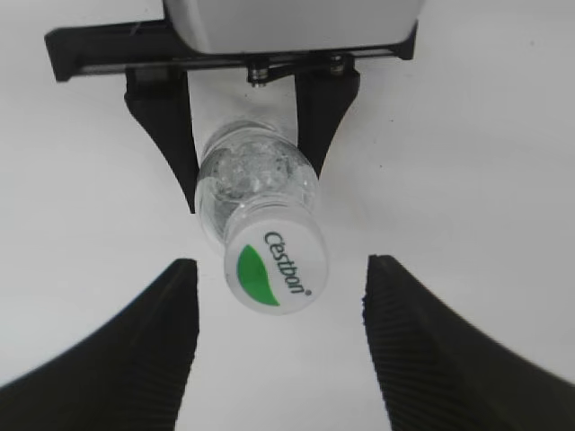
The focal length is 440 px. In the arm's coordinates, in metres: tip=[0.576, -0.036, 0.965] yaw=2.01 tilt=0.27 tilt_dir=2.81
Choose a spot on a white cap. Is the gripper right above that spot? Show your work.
White cap: at (274, 264)
Where the gripper would land: (279, 278)
Error right in the image ≈ -0.001 m
Error up in the image ≈ 0.005 m
Image right, in the arm's axes = (cos(yaw), sin(yaw)) = (cos(2.01), sin(2.01)) = (-0.425, 0.905)
Image up, in the arm's axes = (-sin(yaw), cos(yaw)) = (-0.905, -0.425)
Move = error right * image right + error up * image up = -0.001 * (-0.425, 0.905) + 0.005 * (-0.905, -0.425) = (-0.004, -0.003) m
Target = tip + move = (0.576, -0.036) + (-0.004, -0.003) = (0.572, -0.039) m
Distance to move = sqrt((-0.004)^2 + (-0.003)^2) = 0.005 m
Lined up (within 0.02 m)? 0.005 < 0.02, so yes
